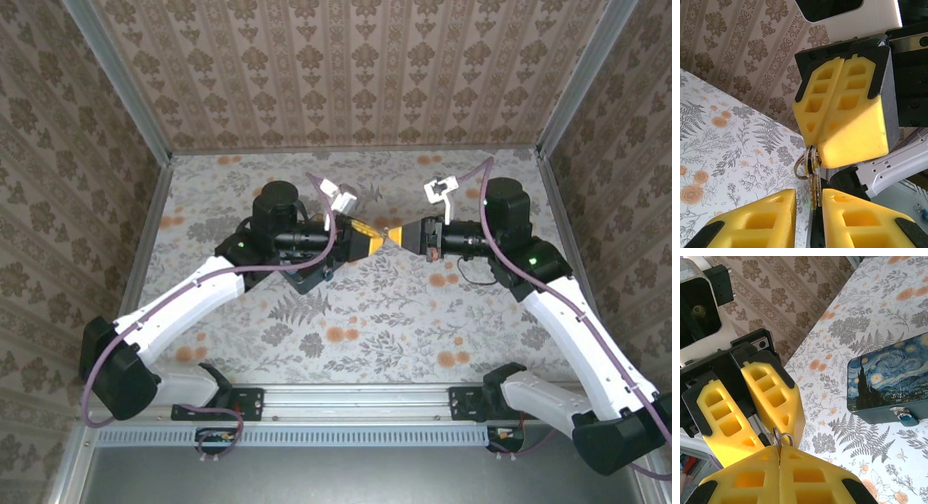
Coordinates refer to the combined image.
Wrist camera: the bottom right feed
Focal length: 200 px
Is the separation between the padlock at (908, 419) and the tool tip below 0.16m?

No

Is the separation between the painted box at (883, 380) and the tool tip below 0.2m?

No

